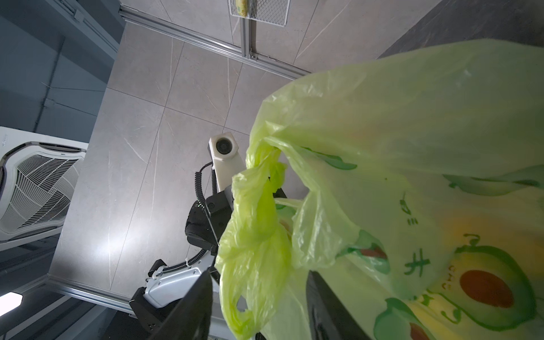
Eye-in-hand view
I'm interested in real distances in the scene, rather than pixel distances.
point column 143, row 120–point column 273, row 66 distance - 22 inches
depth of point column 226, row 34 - 28 inches
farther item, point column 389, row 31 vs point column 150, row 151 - point column 150, row 151
